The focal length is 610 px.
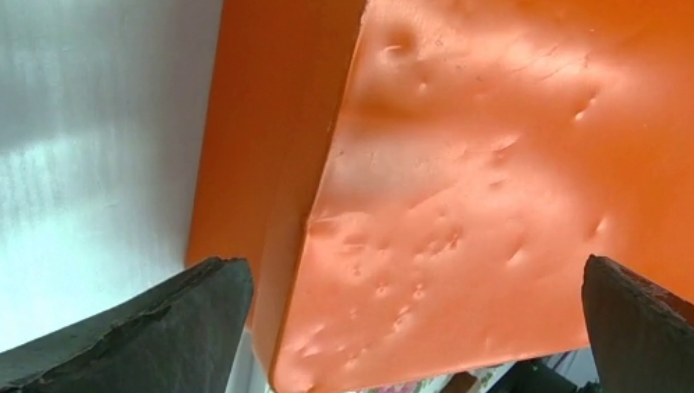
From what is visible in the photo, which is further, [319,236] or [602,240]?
[602,240]

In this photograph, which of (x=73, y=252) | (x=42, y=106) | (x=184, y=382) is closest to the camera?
(x=184, y=382)

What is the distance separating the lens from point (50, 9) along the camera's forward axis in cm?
14.8

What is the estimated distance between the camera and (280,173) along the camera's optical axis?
0.532 ft

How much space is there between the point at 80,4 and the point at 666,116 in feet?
0.60

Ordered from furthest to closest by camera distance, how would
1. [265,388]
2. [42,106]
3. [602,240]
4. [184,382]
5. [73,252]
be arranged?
[265,388], [602,240], [73,252], [42,106], [184,382]

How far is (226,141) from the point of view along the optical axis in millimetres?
185

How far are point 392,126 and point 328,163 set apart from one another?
19 mm

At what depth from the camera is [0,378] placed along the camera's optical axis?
7.9 centimetres

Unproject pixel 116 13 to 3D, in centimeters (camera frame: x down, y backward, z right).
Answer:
(-4.6, -15.9, -5.7)

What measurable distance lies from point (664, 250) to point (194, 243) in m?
0.19

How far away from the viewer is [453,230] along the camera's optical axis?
0.590 ft

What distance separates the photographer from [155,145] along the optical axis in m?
0.18

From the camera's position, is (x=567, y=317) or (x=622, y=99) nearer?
(x=622, y=99)

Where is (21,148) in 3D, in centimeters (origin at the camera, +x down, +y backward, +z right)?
(-1.2, -15.8, -7.9)

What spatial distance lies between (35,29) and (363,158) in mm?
81

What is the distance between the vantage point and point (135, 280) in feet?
0.67

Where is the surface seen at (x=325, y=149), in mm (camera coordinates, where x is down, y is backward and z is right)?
(-11, -147, -5)

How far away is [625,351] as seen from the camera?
0.368 feet

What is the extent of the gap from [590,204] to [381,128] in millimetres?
97

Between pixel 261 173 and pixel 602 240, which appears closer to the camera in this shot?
pixel 261 173

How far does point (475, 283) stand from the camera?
0.20 metres

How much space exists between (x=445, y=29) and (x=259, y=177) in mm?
65
